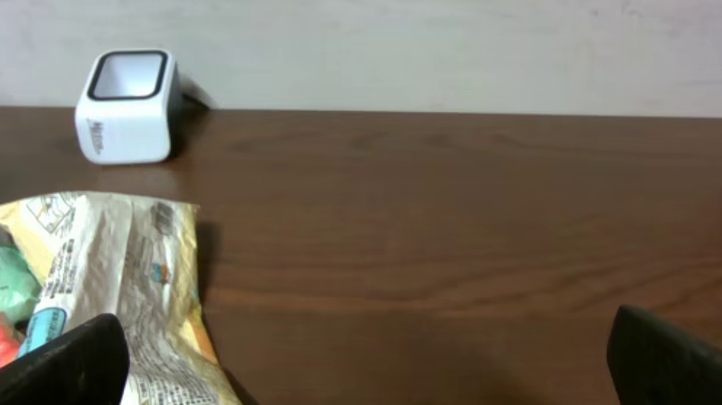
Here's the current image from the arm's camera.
Q1. In this image, how far are the gripper's fingertips from the packet at (113, 245) in centimetres?
A1. 22.2 cm

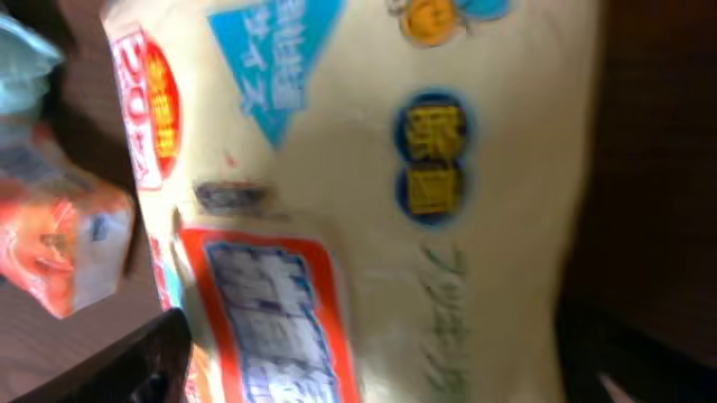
Q2. In this image, how far are the gripper's fingertips from the cream bag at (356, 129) in centimetres?
A2. 5.8 cm

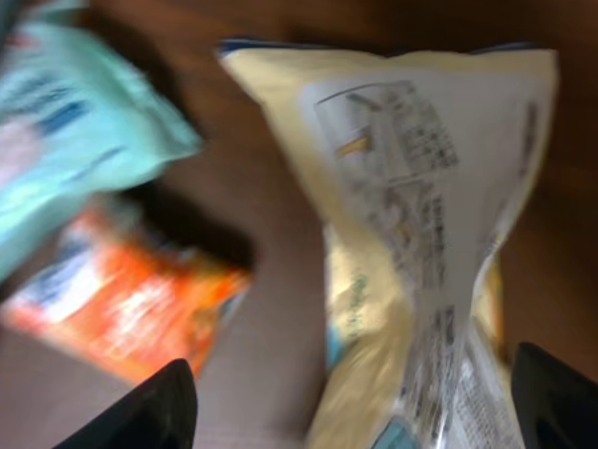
Q3. In this image, how far are the gripper's fingertips from the packet at (130, 301) in centimetres?
A3. 8.9 cm

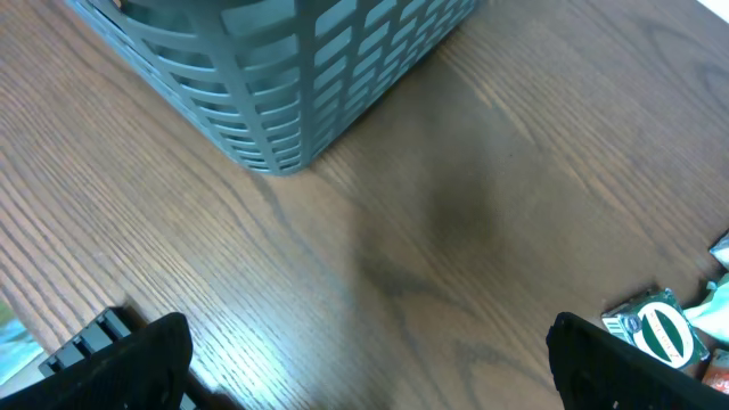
Q4. In this image, how far are the gripper's fingertips from the basket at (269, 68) in centimetres?
A4. 12.8 cm

